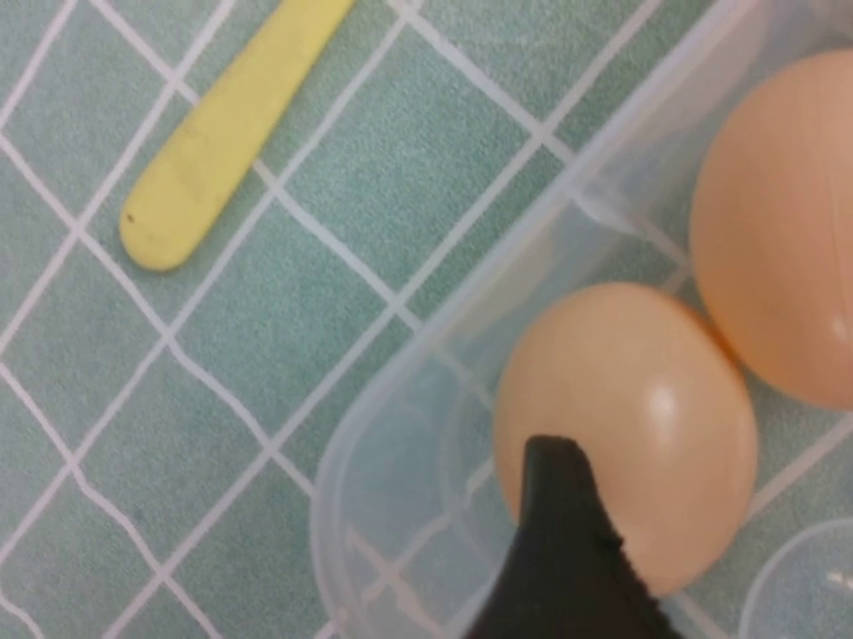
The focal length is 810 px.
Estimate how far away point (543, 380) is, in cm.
13.5
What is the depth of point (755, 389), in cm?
15.5
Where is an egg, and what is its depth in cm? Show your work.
Location: (617, 372)
Edge pixels: (509, 361), (750, 494)
Apparent size = √((750 − 509)² + (494 − 361)²) = 275 px
Physical size ≈ 4.4 cm
Depth = focal length × physical size / apparent size = 810 × 4.4 / 275 = 13.0 cm
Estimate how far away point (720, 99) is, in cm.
15.7
